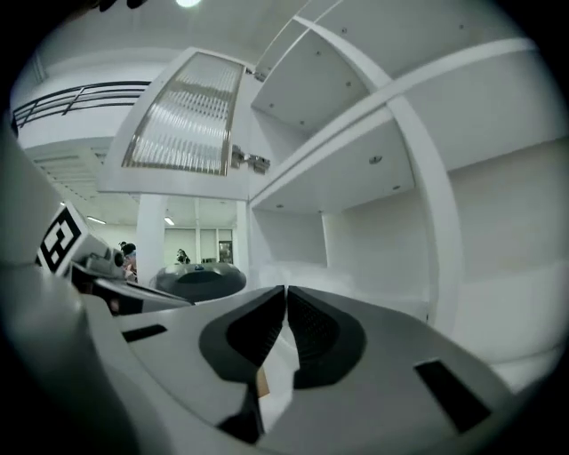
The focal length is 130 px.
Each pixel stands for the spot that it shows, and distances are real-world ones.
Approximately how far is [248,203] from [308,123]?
0.395 metres

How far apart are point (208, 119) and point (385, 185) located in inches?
16.10

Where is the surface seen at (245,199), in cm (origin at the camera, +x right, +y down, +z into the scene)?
(-8.4, -5.3, 27.5)

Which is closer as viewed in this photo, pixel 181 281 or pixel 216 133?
pixel 216 133

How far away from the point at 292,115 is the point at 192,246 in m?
6.370

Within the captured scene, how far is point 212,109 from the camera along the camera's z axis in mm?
261

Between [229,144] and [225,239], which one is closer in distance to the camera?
[229,144]

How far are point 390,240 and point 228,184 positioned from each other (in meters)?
0.379

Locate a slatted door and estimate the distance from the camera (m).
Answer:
(181, 115), 0.214 m

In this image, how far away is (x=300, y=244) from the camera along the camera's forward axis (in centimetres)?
33.4

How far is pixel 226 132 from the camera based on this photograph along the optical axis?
27.3 cm

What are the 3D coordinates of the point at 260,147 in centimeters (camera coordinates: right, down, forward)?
(-6.6, -20.8, 32.8)

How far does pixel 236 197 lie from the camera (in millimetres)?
264

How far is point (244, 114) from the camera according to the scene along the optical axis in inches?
12.34

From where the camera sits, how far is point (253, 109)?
13.23 inches

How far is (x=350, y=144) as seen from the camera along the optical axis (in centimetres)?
10.5

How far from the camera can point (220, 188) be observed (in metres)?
0.247

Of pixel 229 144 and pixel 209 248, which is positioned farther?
pixel 209 248
